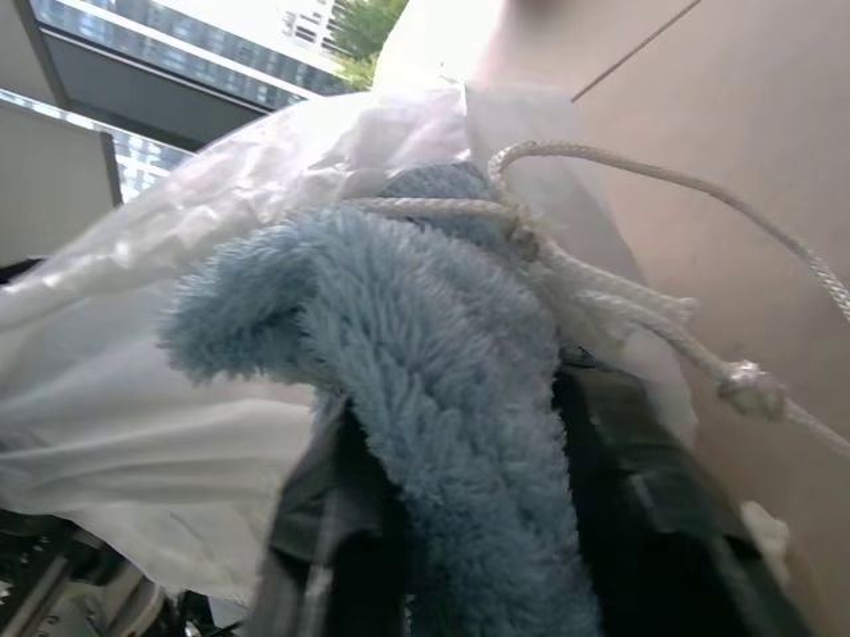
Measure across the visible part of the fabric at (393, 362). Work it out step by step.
Actual size ~ 5.6 cm
Endpoints: (272, 229), (586, 575)
Size in pixels = sqrt((586 - 272)**2 + (575 - 229)**2) = 467 px
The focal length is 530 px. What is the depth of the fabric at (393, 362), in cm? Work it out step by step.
Depth = focal length * actual size / size in pixels = 530 * 5.6 / 467 = 6.4 cm
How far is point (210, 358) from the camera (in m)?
0.071
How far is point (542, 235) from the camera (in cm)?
7.8
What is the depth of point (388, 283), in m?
0.063
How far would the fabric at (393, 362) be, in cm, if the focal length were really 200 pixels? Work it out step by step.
Depth = focal length * actual size / size in pixels = 200 * 5.6 / 467 = 2.4 cm
